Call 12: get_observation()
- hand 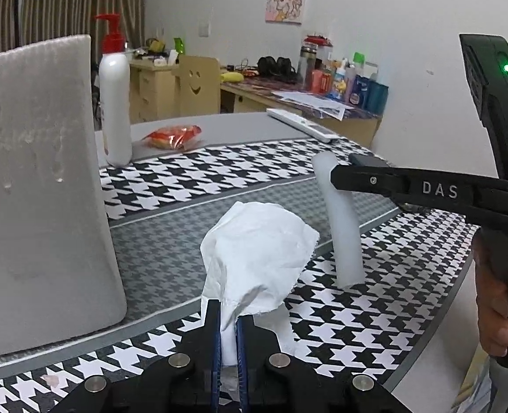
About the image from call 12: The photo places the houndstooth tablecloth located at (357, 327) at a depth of 174 millimetres.
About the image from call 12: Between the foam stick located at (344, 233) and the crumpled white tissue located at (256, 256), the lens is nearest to the crumpled white tissue.
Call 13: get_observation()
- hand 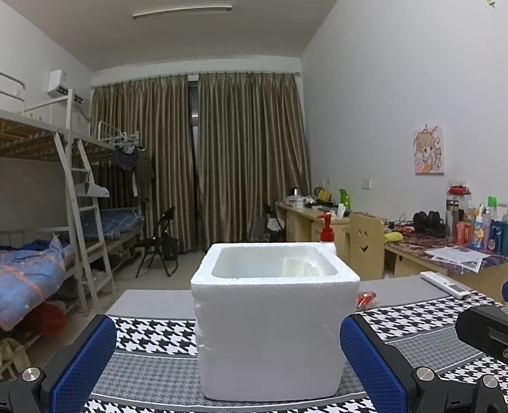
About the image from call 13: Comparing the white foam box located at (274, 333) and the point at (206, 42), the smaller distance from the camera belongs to the white foam box located at (274, 333).
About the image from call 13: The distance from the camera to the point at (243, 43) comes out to 3440 millimetres.
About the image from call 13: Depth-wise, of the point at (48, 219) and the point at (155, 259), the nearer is the point at (48, 219).
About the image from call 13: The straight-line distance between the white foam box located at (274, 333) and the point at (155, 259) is 3523 millimetres.
